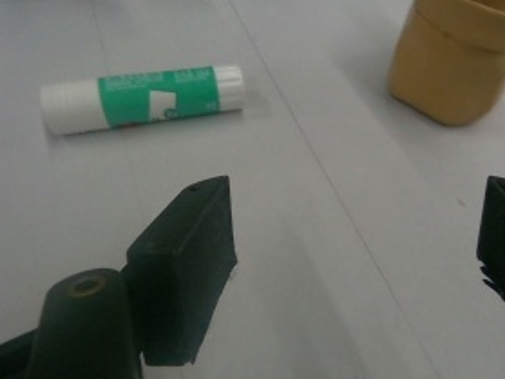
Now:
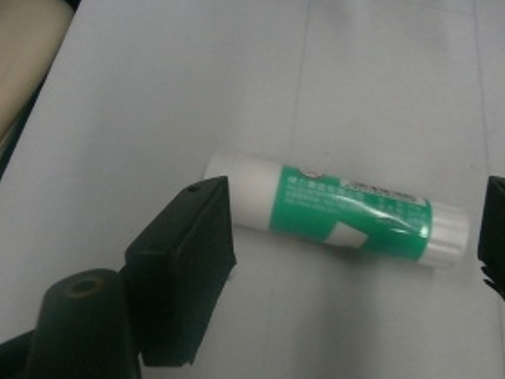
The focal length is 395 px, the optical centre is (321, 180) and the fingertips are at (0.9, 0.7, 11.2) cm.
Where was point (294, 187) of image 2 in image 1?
[110, 80]
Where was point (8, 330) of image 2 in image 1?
out of view
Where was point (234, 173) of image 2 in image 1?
[61, 92]
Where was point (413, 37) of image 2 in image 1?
[179, 3]
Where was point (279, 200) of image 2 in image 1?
[102, 93]
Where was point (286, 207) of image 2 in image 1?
[110, 98]
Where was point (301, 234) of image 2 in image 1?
[131, 116]
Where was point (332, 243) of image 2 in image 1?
[154, 117]
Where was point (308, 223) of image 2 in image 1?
[131, 104]
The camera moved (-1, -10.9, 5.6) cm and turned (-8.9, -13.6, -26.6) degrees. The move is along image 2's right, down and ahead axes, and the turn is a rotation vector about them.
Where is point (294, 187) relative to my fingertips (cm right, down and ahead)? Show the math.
Same point in image 1: (110, 80)
Lens distortion: small
Corrected for the turn = (110, 80) rotated by (8.9, 13.6, 26.6) degrees = (284, -40)
Shift in y = -40 - 187 = -227 px
Pixels from centre = -40 - 180 = -220 px
Depth = (focal length * move down - pixels from centre * move ahead) / shift = (395 * (-10.9) - (-220) * 5.6) / (-227) = (-4305.5 - (-1232)) / (-227) = -3073.5 / (-227) = 13.5 cm
Right of the camera = (x - centre x) * depth / focal length = (294 - 321) * 13.5 / 395 = -0.9 cm
Down from the camera = (y - centre y) * depth / focal length = (187 - 180) * 13.5 / 395 = 0.2 cm
Offset = (right, down, depth) - fingertips = (-0.9, 0.2, 13.5) - (0.9, 0.7, 11.2) = (-1.8, -0.5, 2.3) cm
Between the fingers? no
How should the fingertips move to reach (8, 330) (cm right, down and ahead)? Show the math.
Same point in image 1: out of view, so can't triangulate
Depth by eye ~ 13.2 cm
Right of the camera ~ -10.6 cm
Down from the camera ~ 5.1 cm
Offset = (right, down, depth) - fingertips = (-10.6, 5.1, 13.2) - (0.9, 0.7, 11.2) = (-11.5, 4.4, 2.0) cm
Between the fingers? no
